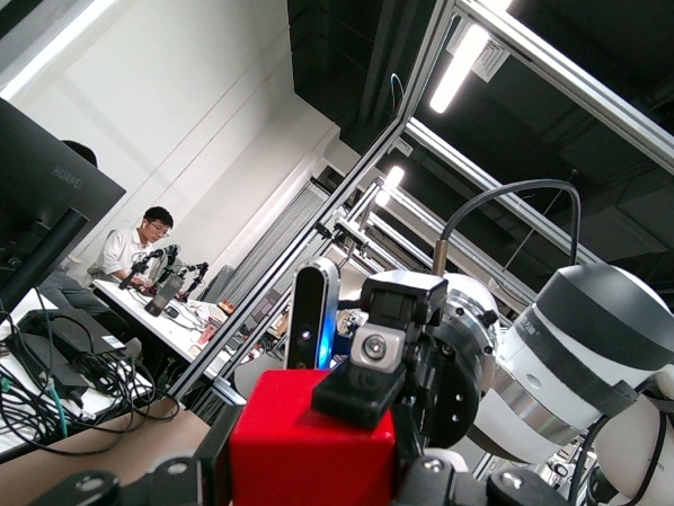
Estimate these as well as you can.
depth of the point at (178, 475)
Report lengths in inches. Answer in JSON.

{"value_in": 4.4}

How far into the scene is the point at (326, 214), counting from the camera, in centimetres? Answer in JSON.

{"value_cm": 132.7}

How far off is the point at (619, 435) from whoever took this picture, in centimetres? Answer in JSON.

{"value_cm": 41.1}

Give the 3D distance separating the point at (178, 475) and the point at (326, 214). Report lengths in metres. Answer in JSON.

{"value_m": 1.228}

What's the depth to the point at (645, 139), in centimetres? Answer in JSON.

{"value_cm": 84.9}

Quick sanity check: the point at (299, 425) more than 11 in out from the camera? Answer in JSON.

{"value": false}

